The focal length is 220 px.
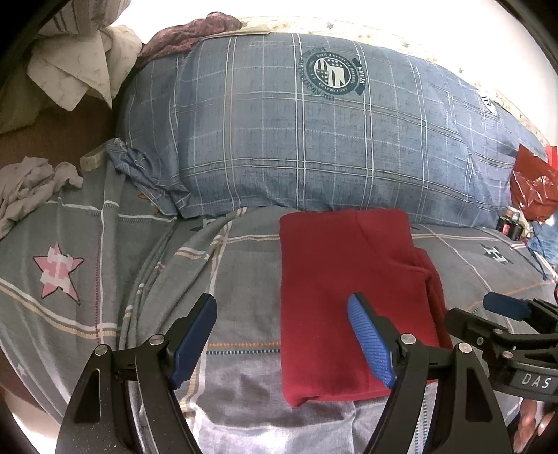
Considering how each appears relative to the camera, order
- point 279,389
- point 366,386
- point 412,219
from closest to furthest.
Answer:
point 366,386, point 279,389, point 412,219

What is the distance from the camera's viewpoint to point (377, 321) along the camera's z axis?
85 millimetres

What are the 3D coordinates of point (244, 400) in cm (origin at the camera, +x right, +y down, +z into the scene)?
(-3.4, 15.4, 16.0)

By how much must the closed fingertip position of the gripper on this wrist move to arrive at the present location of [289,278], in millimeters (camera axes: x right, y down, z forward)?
(10, 8, 93)

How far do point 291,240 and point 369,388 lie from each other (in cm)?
19.6

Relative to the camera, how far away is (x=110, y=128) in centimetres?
38.6

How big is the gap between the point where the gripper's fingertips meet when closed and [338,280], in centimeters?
9.6

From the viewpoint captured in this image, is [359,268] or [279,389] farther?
[359,268]

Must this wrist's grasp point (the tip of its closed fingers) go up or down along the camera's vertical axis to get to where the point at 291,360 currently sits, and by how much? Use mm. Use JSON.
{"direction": "down", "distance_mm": 66}

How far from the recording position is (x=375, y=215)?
0.948 feet

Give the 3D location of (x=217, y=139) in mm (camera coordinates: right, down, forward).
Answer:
(-133, -207, 413)

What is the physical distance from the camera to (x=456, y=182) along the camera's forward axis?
41.2 cm

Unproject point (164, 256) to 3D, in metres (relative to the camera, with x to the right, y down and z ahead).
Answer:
(-0.201, 0.033, 0.335)

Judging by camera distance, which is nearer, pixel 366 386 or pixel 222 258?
pixel 366 386

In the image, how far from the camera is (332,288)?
19.9 cm

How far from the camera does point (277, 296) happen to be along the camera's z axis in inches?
10.49

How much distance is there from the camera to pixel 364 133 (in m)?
0.408

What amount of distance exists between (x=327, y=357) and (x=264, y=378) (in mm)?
74

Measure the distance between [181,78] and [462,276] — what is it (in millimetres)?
699

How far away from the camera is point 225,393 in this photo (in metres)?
0.164

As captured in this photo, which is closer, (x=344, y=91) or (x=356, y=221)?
(x=356, y=221)

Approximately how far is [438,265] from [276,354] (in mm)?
300

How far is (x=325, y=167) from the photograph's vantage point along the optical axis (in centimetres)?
42.5

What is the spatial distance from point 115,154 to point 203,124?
8.64 inches

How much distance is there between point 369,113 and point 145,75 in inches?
22.22

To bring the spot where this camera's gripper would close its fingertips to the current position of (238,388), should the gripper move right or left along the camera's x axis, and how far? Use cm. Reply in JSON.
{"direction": "left", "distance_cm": 4.0}

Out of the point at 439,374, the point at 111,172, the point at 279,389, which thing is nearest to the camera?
the point at 439,374
